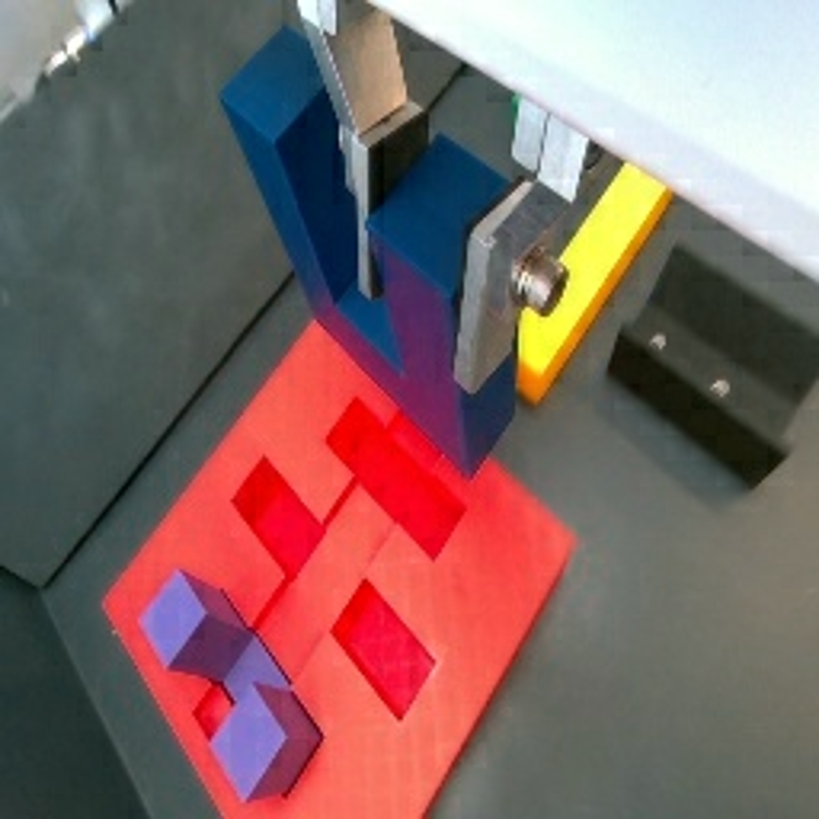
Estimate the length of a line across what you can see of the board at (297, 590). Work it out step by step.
Physical size ~ 23.8 cm
Edge pixels: (176, 499), (476, 724)
Size in the image = sqrt((476 - 176)**2 + (724 - 499)**2) = 375 px
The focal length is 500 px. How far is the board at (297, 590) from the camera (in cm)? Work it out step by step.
Depth = focal length * physical size / size in the image = 500 * 23.8 / 375 = 31.7 cm
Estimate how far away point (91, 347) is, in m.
0.41
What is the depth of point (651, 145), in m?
0.07
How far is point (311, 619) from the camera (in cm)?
33.3
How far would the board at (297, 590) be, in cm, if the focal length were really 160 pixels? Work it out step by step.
Depth = focal length * physical size / size in the image = 160 * 23.8 / 375 = 10.2 cm
